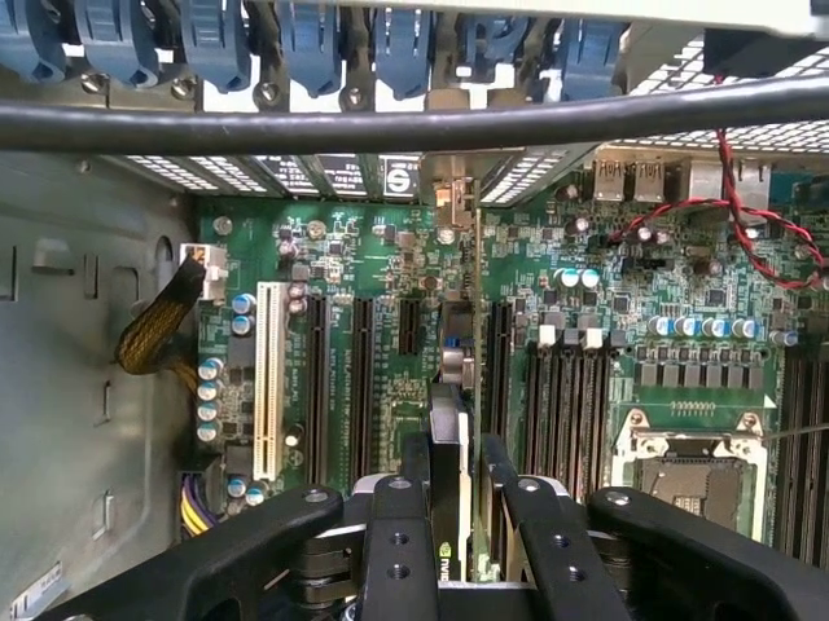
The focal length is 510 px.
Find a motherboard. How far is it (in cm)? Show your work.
Location: (635, 369)
Opposite edges: (198, 343), (807, 374)
Size in the image = √((807 - 198)² + (374 - 343)²) = 610 px
Physical size ≈ 28.6 cm
Distance = focal length · physical size / size in the image = 510 · 28.6 / 610 = 23.9 cm
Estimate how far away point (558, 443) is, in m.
0.237
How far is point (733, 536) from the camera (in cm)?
8.9
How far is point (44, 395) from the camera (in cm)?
14.3
